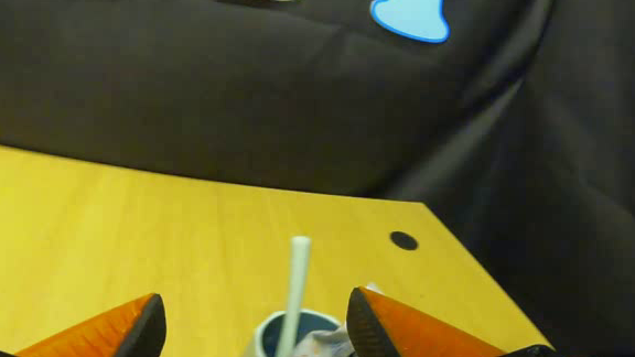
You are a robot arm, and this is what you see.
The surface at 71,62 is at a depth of 38cm.
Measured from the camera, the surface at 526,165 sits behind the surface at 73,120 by 20cm.
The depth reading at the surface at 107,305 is 28cm.
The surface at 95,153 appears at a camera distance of 48cm.
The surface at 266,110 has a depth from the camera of 53cm.
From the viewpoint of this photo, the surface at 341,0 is 46cm away.
